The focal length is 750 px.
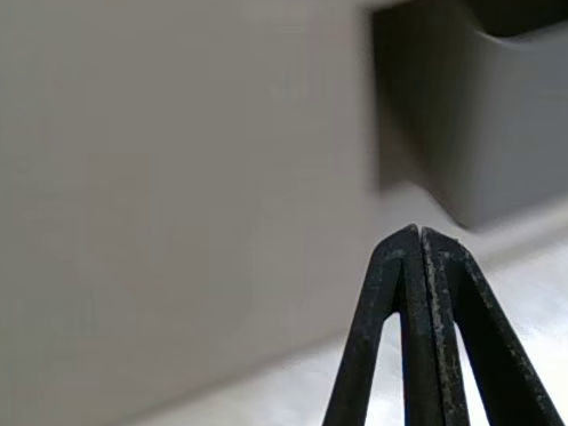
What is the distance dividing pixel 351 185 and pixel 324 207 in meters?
0.024

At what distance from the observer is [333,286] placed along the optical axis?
602 mm

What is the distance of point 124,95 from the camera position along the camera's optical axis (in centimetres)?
35.3

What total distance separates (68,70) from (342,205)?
0.221 m

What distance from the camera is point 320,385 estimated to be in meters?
0.715

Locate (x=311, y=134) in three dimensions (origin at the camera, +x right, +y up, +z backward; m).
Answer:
(0.016, 0.044, -0.424)

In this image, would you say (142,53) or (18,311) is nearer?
(142,53)

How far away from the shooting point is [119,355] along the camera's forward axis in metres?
0.572

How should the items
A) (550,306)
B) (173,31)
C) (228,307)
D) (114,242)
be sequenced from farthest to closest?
(550,306) > (228,307) > (114,242) > (173,31)

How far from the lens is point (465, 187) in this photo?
65.5 centimetres

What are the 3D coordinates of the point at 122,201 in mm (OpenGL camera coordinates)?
(-87, 5, -416)

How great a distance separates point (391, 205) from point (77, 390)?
1.142 ft

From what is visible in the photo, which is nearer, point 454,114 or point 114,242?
point 114,242

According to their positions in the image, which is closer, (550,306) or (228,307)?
(228,307)

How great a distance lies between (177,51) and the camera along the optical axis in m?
0.342

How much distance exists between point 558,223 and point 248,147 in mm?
424

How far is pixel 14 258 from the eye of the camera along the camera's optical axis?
1.393 feet

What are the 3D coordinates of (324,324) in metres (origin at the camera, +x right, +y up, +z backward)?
(0.037, -0.102, -0.666)

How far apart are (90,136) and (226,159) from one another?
78 millimetres

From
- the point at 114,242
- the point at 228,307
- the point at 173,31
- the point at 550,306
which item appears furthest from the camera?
the point at 550,306

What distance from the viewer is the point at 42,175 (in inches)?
14.85

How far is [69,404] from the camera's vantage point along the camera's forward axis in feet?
2.016

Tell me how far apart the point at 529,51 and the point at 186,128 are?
0.239 meters
